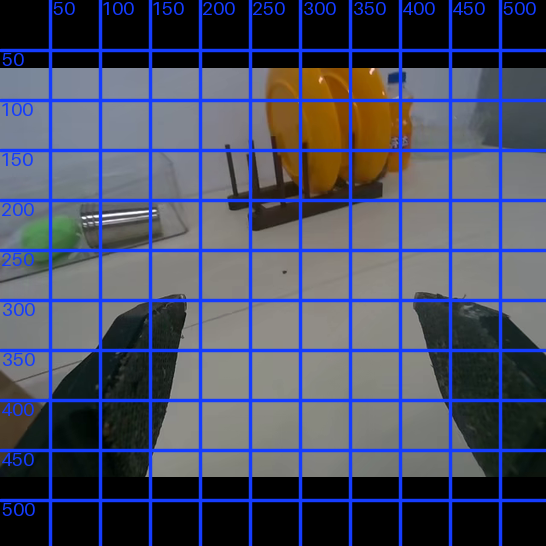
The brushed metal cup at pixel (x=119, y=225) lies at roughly forty-three centimetres from the camera.
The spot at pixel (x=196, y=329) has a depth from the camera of twenty-seven centimetres.
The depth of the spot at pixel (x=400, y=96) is fifty-two centimetres.
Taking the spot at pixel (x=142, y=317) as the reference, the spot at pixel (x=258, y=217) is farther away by thirty-five centimetres.
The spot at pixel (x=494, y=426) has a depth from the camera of seven centimetres.
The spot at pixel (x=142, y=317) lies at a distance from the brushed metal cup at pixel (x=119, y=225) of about thirty-nine centimetres.
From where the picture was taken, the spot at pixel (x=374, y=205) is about forty-six centimetres away.
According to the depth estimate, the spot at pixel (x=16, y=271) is forty-one centimetres from the camera.
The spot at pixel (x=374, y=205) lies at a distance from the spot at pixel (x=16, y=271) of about forty-seven centimetres.
